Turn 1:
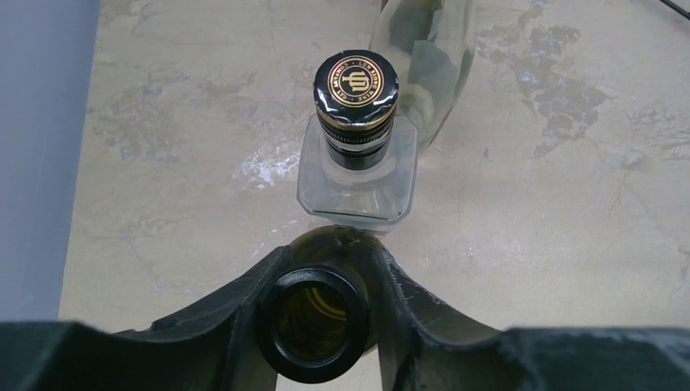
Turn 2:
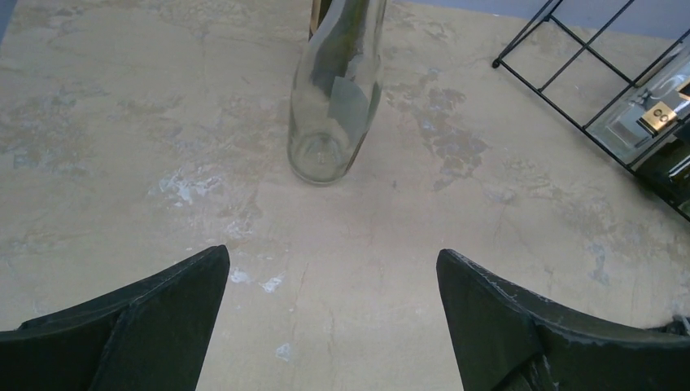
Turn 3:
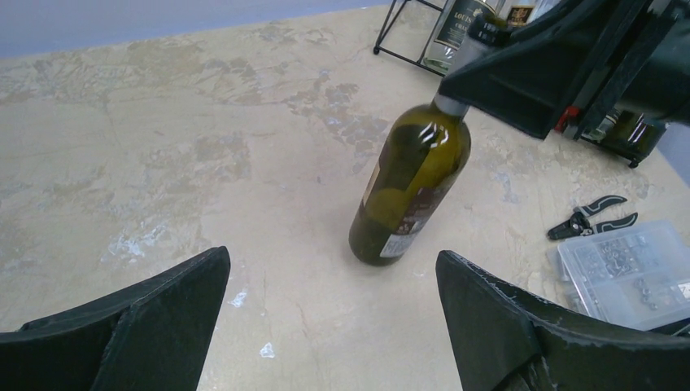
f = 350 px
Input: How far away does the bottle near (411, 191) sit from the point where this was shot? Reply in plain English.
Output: The distance between the lens and the bottle near (411, 191) is 32.5 cm.
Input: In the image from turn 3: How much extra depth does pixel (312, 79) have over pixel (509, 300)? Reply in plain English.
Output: Pixel (312, 79) is more remote from the camera than pixel (509, 300) by 49.9 cm.
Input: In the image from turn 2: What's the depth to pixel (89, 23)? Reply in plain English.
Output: The range from the camera to pixel (89, 23) is 44.9 cm.
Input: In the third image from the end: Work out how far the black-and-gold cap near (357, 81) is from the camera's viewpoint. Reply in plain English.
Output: The black-and-gold cap near (357, 81) has a depth from the camera of 11.3 cm.
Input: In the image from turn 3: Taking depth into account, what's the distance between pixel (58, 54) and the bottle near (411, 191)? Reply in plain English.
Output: Pixel (58, 54) and the bottle near (411, 191) sit about 58.1 cm from each other.
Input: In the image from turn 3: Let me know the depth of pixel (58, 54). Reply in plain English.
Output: The distance from the camera to pixel (58, 54) is 53.0 cm.
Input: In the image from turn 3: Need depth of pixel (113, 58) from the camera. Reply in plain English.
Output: As far as I can tell, pixel (113, 58) is 54.2 cm from the camera.
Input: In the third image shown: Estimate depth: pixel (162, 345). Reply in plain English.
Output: From where the picture was taken, pixel (162, 345) is about 9.4 cm away.
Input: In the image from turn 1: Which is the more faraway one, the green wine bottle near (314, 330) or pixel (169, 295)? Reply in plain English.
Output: Between the green wine bottle near (314, 330) and pixel (169, 295), the object deeper in the scene is pixel (169, 295).
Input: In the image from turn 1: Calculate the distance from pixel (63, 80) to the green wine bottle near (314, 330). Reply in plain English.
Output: Taking depth into account, pixel (63, 80) and the green wine bottle near (314, 330) are 50.3 cm apart.
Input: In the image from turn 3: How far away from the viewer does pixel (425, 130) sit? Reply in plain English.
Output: The z-distance from the camera to pixel (425, 130) is 29.5 cm.
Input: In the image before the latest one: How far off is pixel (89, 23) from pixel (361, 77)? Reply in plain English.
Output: Measured point to point, pixel (361, 77) and pixel (89, 23) are 40.6 cm apart.
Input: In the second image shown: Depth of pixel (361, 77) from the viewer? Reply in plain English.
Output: The distance from the camera to pixel (361, 77) is 27.9 cm.
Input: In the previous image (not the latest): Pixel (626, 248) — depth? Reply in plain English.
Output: In camera coordinates, pixel (626, 248) has a depth of 48.8 cm.
